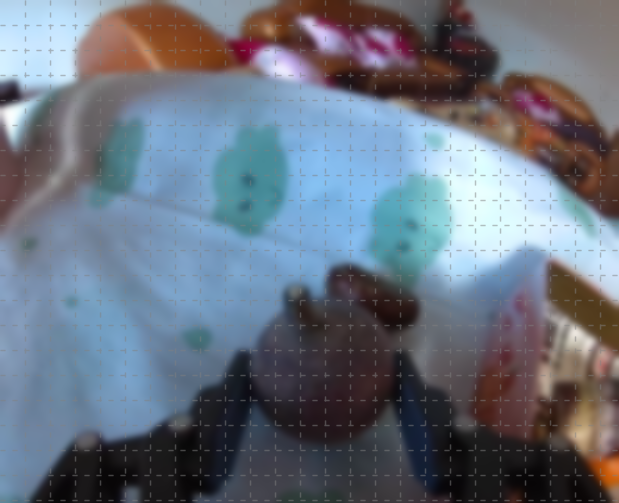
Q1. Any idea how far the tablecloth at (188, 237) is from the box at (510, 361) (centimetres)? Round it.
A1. 17 centimeters

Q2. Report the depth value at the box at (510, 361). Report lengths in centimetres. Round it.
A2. 11 centimeters

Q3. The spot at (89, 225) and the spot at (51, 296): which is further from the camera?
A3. the spot at (89, 225)

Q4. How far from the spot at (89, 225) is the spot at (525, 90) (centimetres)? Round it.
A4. 393 centimeters

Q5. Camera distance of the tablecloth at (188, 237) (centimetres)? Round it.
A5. 17 centimeters

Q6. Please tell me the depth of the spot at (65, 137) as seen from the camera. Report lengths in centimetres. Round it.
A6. 19 centimeters

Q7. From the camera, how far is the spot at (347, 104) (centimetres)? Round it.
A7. 18 centimeters

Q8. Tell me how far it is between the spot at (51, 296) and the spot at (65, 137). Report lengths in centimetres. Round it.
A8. 14 centimeters

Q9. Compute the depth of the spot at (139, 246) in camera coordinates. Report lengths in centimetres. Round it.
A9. 16 centimeters

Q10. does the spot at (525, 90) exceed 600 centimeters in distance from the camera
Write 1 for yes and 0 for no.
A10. 0

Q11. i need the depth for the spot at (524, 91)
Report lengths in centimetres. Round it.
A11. 269 centimeters

